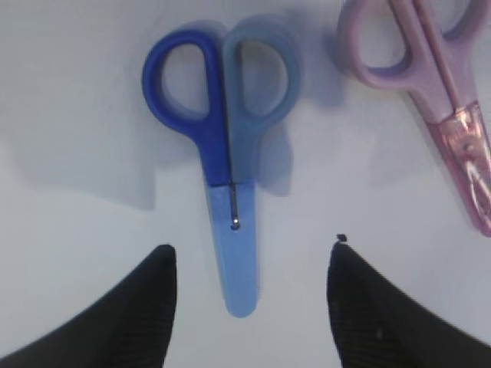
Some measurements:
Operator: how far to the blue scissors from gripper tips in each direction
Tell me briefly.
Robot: 1.0 cm left, 3.9 cm up and 3.4 cm forward.
